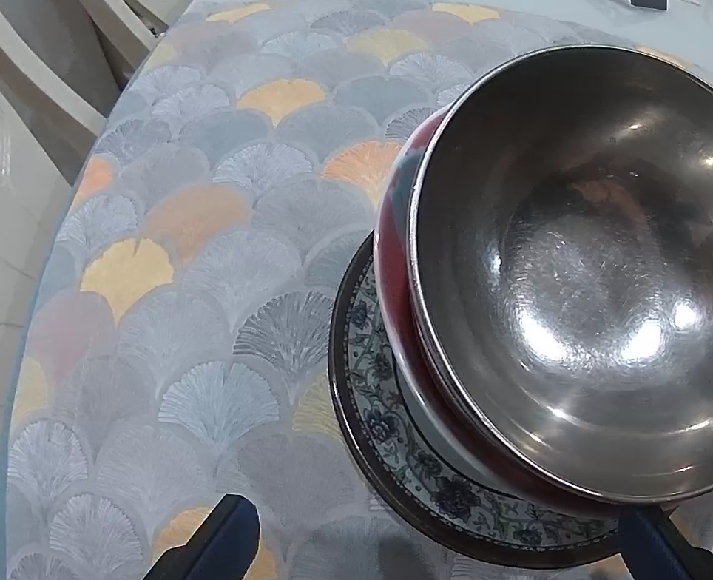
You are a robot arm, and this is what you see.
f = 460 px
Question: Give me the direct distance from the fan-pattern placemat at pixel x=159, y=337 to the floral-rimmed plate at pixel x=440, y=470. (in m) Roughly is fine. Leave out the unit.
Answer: 0.14

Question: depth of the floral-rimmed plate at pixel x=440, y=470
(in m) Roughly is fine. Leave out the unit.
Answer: 0.15

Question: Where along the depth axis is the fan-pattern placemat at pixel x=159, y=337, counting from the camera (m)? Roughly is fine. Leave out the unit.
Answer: 0.20

